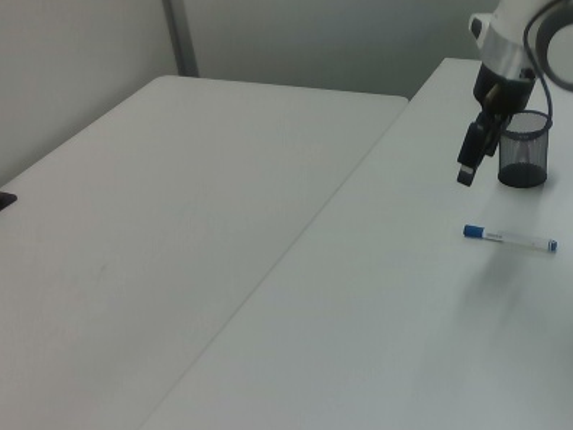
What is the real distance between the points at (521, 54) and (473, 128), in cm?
11.3
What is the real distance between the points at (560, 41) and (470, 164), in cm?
24.6
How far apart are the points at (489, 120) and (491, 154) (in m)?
0.125
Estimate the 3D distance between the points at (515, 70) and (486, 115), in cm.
7.9
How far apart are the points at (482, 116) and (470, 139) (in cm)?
3.6
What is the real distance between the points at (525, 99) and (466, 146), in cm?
9.8
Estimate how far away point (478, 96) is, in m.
1.155
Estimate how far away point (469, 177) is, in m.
1.211
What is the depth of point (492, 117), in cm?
115.6
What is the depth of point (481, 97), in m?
1.151
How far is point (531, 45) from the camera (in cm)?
107.6
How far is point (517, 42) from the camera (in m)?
1.080
